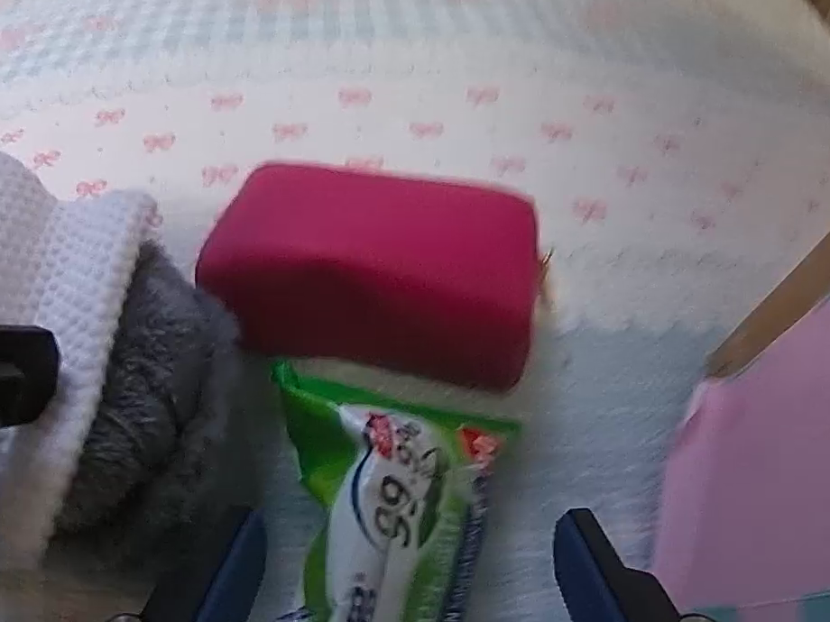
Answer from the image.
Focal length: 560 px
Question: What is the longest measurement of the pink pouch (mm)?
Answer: 89 mm

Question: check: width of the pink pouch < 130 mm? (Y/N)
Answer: Y

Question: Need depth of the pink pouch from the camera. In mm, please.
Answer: 138 mm

